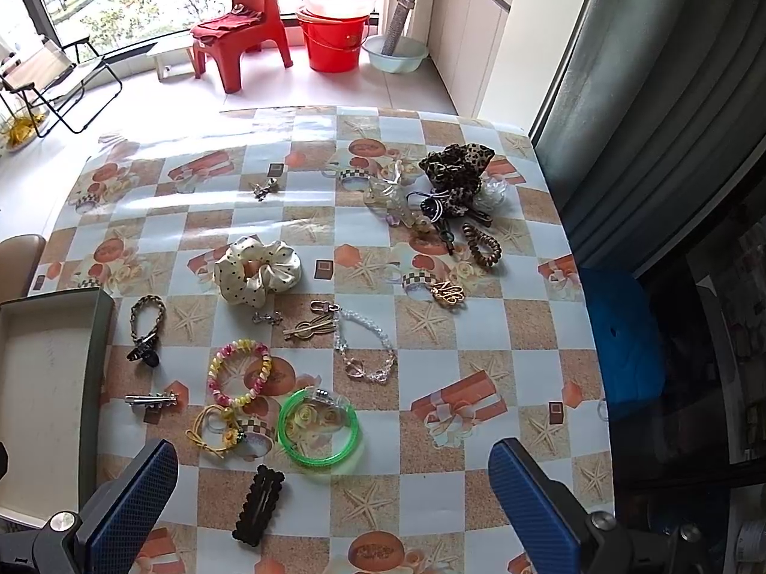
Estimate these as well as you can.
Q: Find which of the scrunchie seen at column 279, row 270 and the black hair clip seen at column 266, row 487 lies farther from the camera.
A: The scrunchie.
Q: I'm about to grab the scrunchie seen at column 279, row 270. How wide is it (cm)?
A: 6.8 centimeters.
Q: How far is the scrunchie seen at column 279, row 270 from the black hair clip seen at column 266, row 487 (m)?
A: 0.226 meters.
